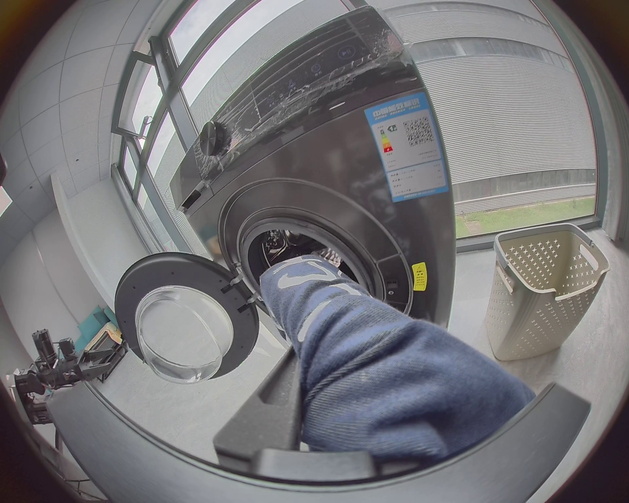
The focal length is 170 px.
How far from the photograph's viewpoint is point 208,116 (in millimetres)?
963

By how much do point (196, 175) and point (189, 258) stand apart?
8.24 inches

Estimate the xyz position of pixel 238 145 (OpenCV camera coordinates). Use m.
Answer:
(-0.113, -0.157, 0.215)

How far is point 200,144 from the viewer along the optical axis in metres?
0.23

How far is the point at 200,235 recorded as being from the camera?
43.4cm

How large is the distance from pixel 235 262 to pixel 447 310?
0.49m

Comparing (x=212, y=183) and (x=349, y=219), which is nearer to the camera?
(x=349, y=219)

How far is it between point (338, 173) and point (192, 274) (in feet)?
1.36

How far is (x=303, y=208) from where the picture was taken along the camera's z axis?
25.3 centimetres

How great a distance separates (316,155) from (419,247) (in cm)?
17.7

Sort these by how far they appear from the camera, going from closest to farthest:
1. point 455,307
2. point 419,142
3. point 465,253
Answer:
point 419,142 → point 455,307 → point 465,253

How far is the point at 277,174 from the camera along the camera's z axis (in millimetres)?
229

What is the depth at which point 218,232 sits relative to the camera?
1.239 feet

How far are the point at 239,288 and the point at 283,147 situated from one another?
38.4 centimetres

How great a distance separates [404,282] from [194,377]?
1.910 feet

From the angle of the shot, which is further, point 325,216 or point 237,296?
point 237,296

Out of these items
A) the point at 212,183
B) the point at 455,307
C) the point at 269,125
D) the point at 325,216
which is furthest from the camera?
the point at 455,307

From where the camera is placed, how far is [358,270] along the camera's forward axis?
0.27m

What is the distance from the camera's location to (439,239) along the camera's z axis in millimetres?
186

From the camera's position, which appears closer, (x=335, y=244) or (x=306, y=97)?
(x=306, y=97)

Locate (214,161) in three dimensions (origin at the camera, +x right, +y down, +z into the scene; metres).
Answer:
(-0.175, -0.157, 0.250)

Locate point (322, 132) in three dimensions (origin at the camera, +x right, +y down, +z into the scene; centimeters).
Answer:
(0.9, -13.8, 17.3)

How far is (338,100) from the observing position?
0.14m
